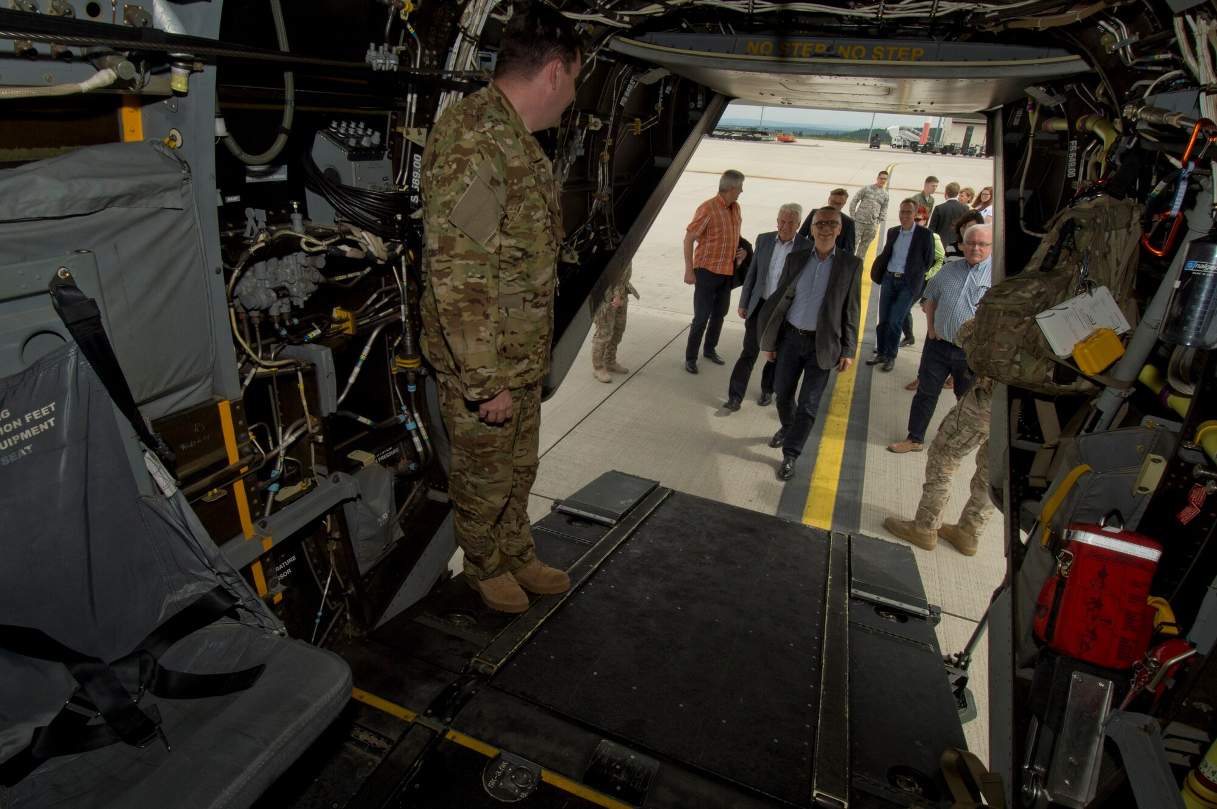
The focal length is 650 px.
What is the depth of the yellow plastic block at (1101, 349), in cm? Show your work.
Endpoints: (1077, 365), (1118, 337)
Real size ≈ 17.6 cm
Size in pixels = sqrt((1118 - 1077)^2 + (365 - 337)^2) = 50 px
Depth = focal length * real size / size in pixels = 650 * 17.6 / 50 = 228.8 cm
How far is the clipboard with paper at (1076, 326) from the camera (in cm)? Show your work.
Endpoints: (1046, 339), (1117, 305)
Real size ≈ 28.8 cm
Size in pixels = sqrt((1117 - 1046)^2 + (339 - 305)^2) = 79 px
Depth = focal length * real size / size in pixels = 650 * 28.8 / 79 = 237.0 cm
